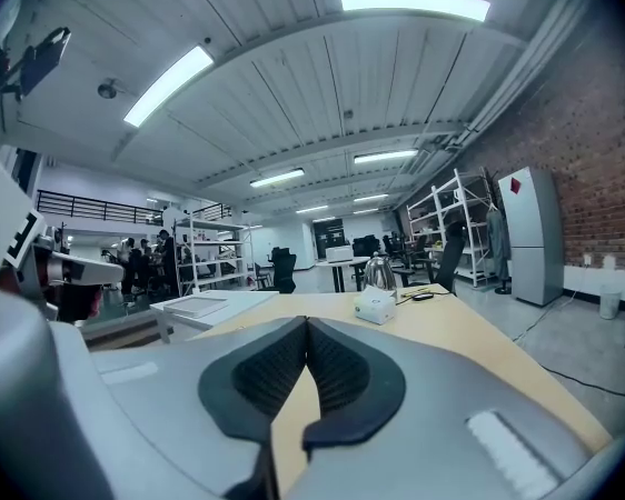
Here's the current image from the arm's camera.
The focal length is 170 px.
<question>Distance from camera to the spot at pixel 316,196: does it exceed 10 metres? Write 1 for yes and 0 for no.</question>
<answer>0</answer>
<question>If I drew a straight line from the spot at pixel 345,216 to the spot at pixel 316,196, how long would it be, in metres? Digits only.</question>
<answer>1.3</answer>
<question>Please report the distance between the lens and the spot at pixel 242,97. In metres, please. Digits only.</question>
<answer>1.4</answer>
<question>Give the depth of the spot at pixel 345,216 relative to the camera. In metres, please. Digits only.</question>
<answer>5.6</answer>
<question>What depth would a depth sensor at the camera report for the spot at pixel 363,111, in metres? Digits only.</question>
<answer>1.9</answer>
